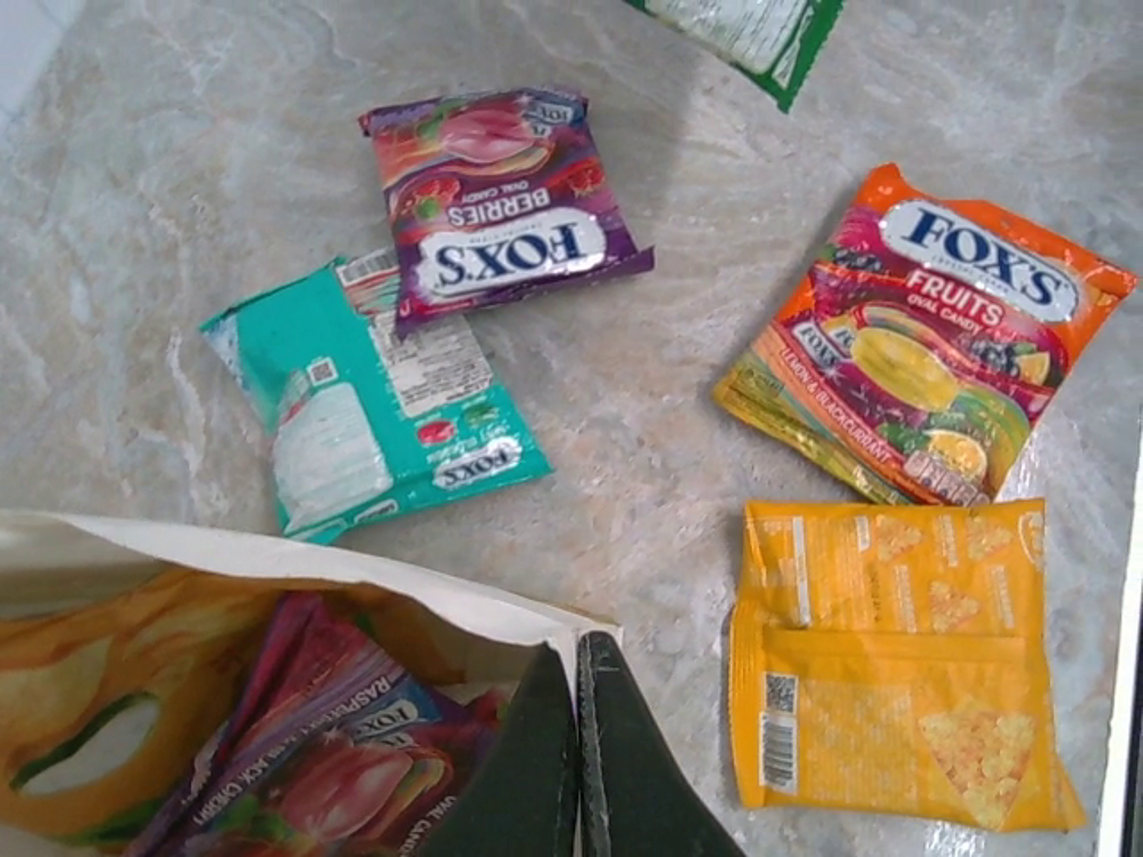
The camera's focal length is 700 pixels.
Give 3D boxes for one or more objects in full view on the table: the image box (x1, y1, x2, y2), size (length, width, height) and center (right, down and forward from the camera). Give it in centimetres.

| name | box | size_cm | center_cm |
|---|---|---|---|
| yellow snack packet | [730, 603, 1084, 830] | [12.5, 7.6, 3.2] | [13.3, 12.0, 29.0] |
| orange candy packet | [729, 500, 1086, 830] | [12.8, 12.4, 3.3] | [13.5, 9.6, 29.7] |
| yellow snack packet | [741, 500, 1045, 641] | [12.3, 5.5, 3.3] | [13.8, 6.2, 30.7] |
| orange candy packet | [714, 164, 1138, 505] | [16.7, 12.9, 2.5] | [17.0, -4.4, 34.2] |
| green packet | [202, 250, 552, 543] | [14.9, 12.5, 3.9] | [-10.3, -1.7, 35.8] |

